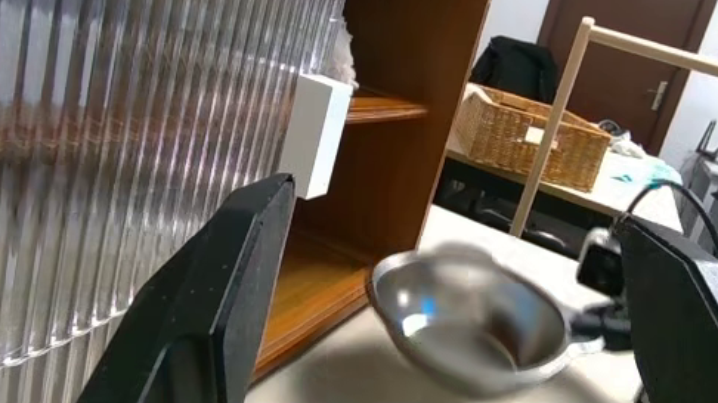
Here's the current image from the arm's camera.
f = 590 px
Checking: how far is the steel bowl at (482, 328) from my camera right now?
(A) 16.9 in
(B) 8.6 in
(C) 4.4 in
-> A
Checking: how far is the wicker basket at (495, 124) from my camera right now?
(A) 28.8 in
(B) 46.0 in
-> B
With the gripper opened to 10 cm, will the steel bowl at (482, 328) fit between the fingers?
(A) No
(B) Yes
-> A
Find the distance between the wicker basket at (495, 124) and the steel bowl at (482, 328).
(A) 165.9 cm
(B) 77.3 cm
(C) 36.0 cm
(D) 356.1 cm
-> B
